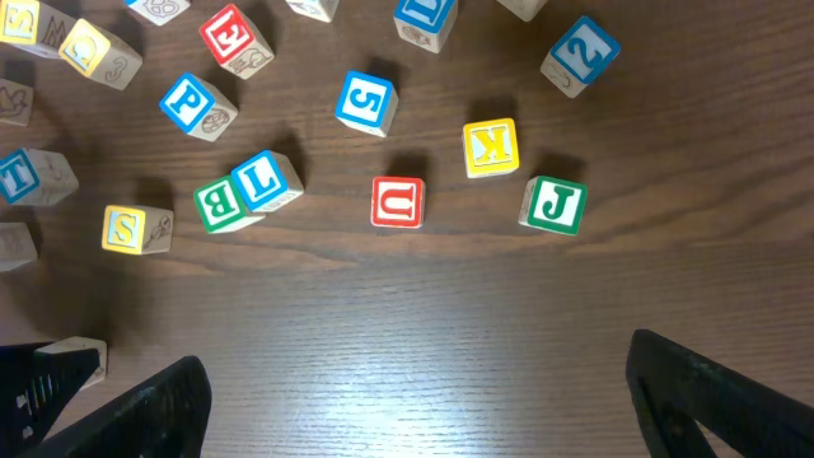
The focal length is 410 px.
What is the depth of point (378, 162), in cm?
28.4
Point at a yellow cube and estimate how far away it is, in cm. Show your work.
Position in the image: (490, 135)
Endpoints: (487, 120), (494, 175)
Apparent size = √((494 - 487)² + (175 - 120)²) = 55 px
Physical size ≈ 3.2 cm
Distance from the camera = focal length × physical size / apparent size = 410 × 3.2 / 55 = 23.9 cm
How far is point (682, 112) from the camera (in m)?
0.26
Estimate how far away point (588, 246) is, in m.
0.27
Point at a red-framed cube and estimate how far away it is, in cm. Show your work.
Position in the image: (397, 209)
Endpoints: (371, 200), (423, 204)
Apparent size = √((423 - 371)² + (204 - 200)²) = 52 px
Physical size ≈ 3.2 cm
Distance from the camera = focal length × physical size / apparent size = 410 × 3.2 / 52 = 25.2 cm
